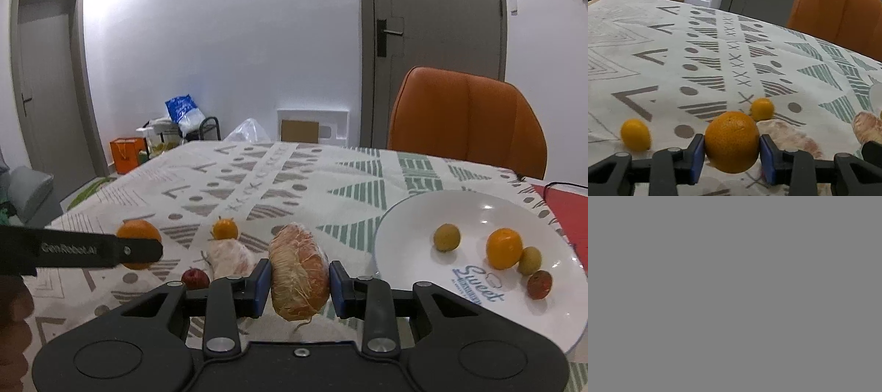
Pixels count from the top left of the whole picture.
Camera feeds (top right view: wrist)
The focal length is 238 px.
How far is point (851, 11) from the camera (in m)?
0.75
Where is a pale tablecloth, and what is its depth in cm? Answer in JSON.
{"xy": [592, 68], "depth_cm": 22.9}
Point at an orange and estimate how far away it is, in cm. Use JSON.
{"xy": [732, 141], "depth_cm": 13.1}
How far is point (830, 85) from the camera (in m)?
0.35
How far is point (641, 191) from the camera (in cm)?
15.2
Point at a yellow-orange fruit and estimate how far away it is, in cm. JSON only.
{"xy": [635, 134], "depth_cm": 17.1}
